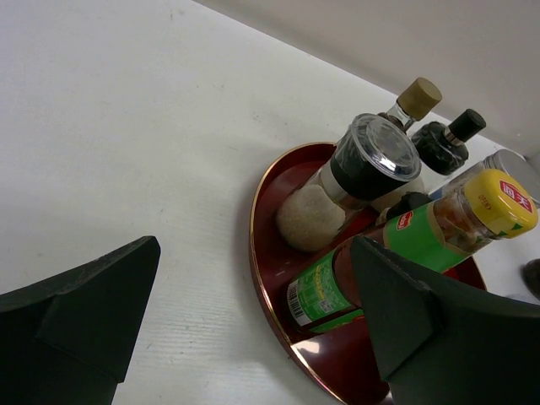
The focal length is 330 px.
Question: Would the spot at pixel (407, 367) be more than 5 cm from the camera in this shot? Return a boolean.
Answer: true

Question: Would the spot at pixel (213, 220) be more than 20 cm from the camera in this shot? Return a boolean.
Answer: true

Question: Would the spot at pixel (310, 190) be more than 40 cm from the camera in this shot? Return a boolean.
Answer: false

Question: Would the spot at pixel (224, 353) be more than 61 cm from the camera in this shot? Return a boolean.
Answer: false

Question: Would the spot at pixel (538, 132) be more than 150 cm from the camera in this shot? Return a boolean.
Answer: false

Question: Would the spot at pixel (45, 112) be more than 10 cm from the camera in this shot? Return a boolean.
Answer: true

